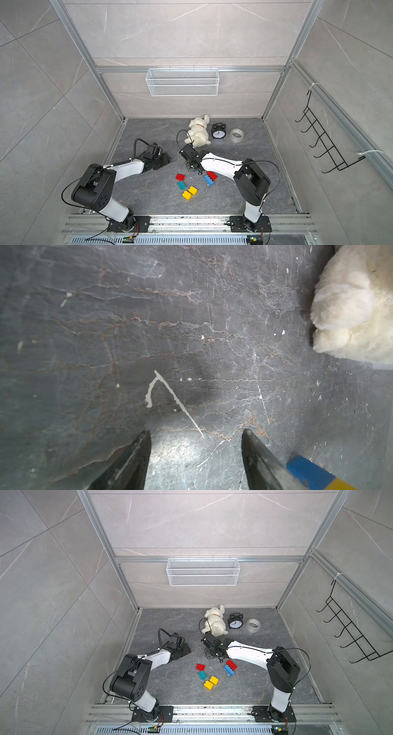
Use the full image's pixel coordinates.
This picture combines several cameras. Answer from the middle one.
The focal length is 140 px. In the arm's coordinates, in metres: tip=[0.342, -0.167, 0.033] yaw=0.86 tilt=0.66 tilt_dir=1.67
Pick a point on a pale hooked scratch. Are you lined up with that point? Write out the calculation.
Pale hooked scratch: pixel (171, 390)
Spot straight below the gripper: (184, 427)
Offset right in the picture ~ -0.011 m
Offset up in the picture ~ 0.030 m
Picture right, in the arm's axes = (cos(yaw), sin(yaw)) = (cos(0.86), sin(0.86)) = (0.652, 0.758)
Picture up, in the arm's axes = (-sin(yaw), cos(yaw)) = (-0.758, 0.652)
Move = offset right * picture right + offset up * picture up = -0.011 * (0.652, 0.758) + 0.030 * (-0.758, 0.652) = (-0.030, 0.011) m
Goal = tip + move = (0.342, -0.167) + (-0.030, 0.011) = (0.312, -0.156) m
Distance to move = sqrt((-0.030)**2 + 0.011**2) = 0.032 m
Lined up (within 0.02 m)? 0.032 >= 0.02, so no
